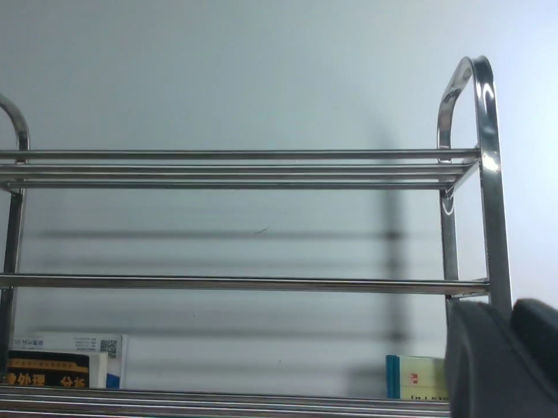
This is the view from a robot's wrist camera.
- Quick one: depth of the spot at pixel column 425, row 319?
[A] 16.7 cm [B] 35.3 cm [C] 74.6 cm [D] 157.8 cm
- [C] 74.6 cm
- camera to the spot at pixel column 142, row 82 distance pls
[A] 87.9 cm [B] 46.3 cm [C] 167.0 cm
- [A] 87.9 cm
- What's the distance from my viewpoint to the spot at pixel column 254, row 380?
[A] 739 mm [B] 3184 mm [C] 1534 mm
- [A] 739 mm
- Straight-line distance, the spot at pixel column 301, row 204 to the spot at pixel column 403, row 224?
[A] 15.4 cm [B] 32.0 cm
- [A] 15.4 cm
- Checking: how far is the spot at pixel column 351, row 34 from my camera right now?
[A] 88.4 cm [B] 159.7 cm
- [A] 88.4 cm
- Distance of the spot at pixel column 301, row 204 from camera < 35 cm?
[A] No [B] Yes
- [A] No
